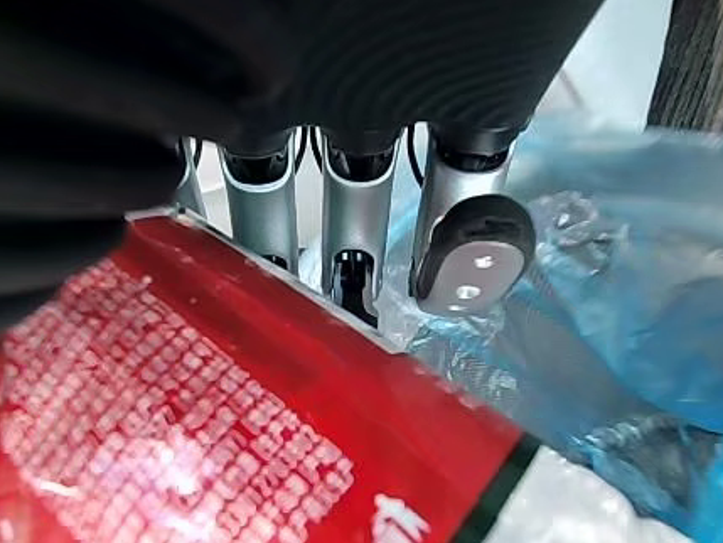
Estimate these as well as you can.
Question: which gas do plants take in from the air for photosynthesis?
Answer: carbon dioxide

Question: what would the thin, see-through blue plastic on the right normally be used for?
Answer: it looks like a plastic bag, which is normally used for holding or carrying things.

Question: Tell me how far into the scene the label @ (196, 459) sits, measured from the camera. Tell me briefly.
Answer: Close to 66mm.

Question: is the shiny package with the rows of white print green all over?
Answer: no, it's mostly red

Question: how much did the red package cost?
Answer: can't tell from the photo

